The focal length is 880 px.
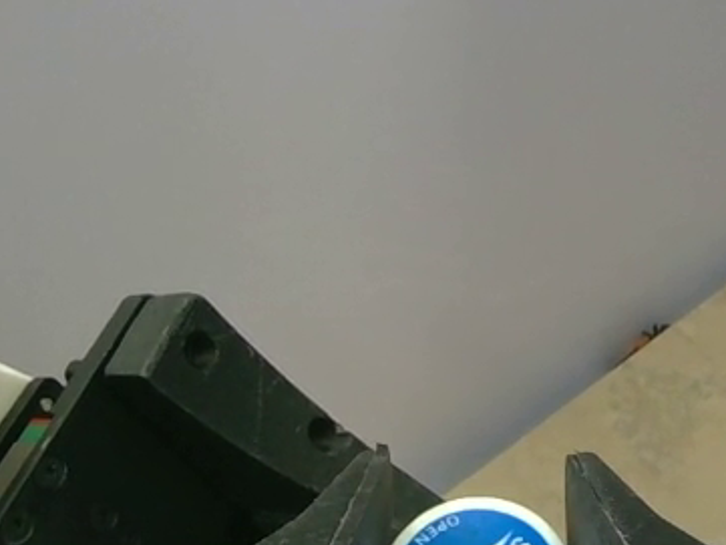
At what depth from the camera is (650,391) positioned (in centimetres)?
77.6

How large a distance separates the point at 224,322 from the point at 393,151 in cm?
46.4

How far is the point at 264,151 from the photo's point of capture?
23.49 inches

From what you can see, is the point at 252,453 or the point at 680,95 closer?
the point at 252,453

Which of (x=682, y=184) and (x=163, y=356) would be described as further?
(x=682, y=184)

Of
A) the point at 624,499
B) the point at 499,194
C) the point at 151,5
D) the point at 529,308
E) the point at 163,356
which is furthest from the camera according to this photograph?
the point at 529,308

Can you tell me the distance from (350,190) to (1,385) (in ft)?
1.550

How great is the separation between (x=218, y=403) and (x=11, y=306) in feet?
1.419

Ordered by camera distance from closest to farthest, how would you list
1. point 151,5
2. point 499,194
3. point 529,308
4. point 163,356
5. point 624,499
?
point 624,499 → point 163,356 → point 151,5 → point 499,194 → point 529,308

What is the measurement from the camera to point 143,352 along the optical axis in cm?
17.5

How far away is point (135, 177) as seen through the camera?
0.569 metres

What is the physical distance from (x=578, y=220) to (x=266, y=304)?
0.918 ft

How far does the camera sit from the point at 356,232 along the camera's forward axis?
0.653 meters

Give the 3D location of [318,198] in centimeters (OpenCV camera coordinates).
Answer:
(-2.9, -5.3, 62.9)

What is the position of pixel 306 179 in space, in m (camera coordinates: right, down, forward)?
(-0.037, -0.064, 0.619)

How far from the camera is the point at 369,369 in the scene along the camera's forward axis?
0.709 metres

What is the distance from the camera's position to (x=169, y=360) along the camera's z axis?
0.175 m

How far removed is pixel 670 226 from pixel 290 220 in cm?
38.0

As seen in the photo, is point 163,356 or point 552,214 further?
point 552,214

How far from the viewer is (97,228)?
1.876ft

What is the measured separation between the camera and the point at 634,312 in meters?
0.820

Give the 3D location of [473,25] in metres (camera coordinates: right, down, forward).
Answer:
(0.081, -0.178, 0.623)

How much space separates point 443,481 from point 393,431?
0.294 feet
